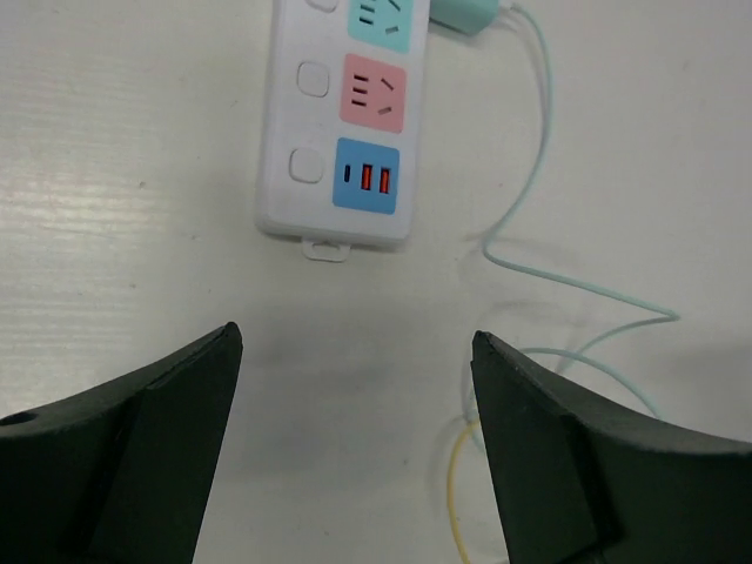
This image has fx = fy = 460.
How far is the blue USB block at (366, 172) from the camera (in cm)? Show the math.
True size ~ 3.3 cm
Edges: (363, 210), (370, 144)
Apparent size = sqrt((370 - 363)**2 + (210 - 144)**2) = 66 px
Distance from the camera = focal length * true size / apparent size = 460 * 3.3 / 66 = 23.0 cm
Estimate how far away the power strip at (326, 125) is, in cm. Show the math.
True size ~ 7.8 cm
Edges: (266, 121), (418, 133)
Apparent size = sqrt((418 - 266)**2 + (133 - 121)**2) = 152 px
Distance from the camera = focal length * true size / apparent size = 460 * 7.8 / 152 = 23.6 cm
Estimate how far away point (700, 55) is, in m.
0.379
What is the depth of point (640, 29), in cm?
35.0
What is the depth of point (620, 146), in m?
0.343
